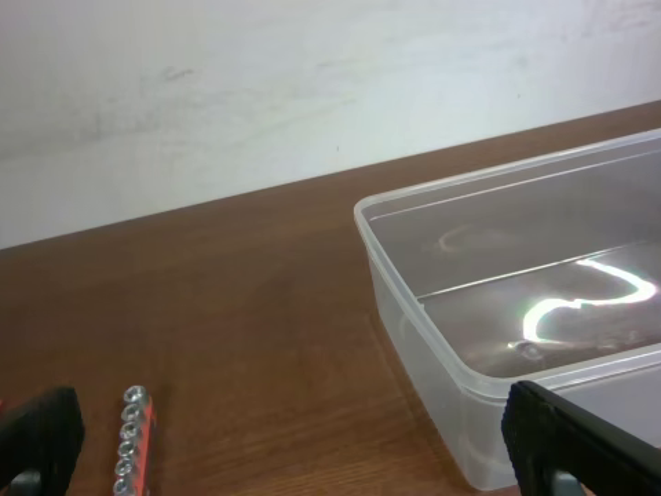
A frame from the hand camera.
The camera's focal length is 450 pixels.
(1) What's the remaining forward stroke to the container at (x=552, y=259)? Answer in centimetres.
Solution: 26.2 cm.
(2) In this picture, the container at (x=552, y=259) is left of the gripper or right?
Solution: Right.
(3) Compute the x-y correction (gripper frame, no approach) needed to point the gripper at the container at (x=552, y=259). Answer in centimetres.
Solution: Right 21.6 cm, then down 10.1 cm.
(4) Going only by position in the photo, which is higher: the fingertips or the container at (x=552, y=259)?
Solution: The container at (x=552, y=259).
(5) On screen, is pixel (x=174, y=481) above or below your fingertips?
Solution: Below.
